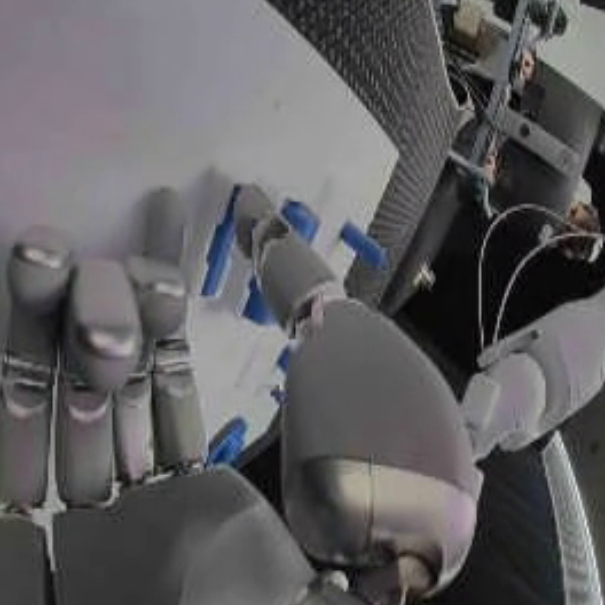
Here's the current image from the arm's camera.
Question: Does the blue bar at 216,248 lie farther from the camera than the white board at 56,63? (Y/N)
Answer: Y

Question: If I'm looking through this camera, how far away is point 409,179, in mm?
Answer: around 450 mm

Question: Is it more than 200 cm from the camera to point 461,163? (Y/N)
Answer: N

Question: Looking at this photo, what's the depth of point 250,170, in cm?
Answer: around 15.2 cm

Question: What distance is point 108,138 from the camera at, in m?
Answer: around 0.082 m

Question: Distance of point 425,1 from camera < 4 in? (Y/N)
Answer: N

